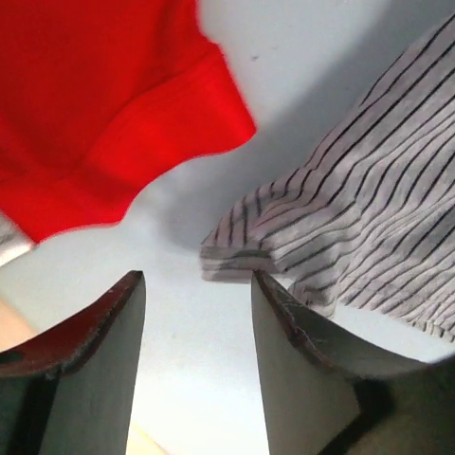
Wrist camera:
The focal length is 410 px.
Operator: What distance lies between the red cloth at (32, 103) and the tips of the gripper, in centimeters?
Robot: The straight-line distance between the gripper tips and the red cloth at (32, 103) is 8.1 cm.
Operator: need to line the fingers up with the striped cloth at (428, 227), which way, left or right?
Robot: Horizontally, the striped cloth at (428, 227) is offset from the gripper to the right.
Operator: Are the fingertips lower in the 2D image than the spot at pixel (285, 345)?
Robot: No.
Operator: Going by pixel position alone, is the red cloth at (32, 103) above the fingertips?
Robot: Yes.
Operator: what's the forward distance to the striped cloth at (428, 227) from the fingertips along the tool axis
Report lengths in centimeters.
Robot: The gripper's remaining advance to be level with the striped cloth at (428, 227) is 2.7 cm.
